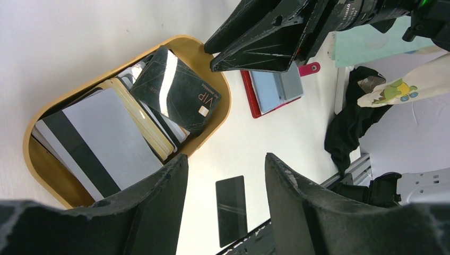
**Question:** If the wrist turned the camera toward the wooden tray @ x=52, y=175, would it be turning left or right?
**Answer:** left

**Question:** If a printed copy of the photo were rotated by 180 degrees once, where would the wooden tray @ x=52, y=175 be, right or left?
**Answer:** right

